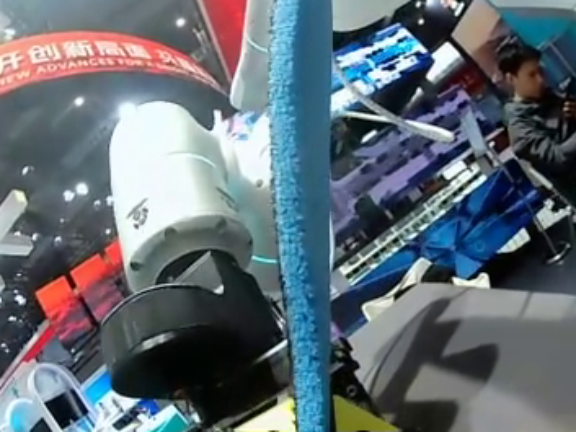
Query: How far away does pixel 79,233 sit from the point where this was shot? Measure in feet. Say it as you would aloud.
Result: twenty-one feet
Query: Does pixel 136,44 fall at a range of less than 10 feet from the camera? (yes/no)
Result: no
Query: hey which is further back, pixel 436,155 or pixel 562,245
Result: pixel 436,155
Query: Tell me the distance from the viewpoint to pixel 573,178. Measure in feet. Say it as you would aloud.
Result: three feet
